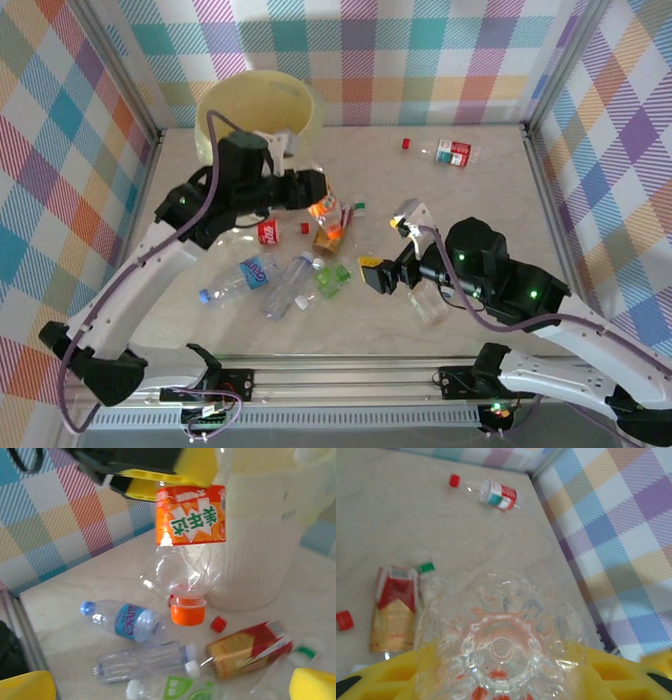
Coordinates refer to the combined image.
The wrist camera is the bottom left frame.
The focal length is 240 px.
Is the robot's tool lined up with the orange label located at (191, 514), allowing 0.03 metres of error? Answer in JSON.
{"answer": false}
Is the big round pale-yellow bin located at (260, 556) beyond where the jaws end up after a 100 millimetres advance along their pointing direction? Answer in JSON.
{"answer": true}
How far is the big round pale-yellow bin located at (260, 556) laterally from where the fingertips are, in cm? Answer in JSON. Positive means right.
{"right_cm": 15.8}
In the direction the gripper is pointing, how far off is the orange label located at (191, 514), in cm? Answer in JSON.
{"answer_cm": 10.9}
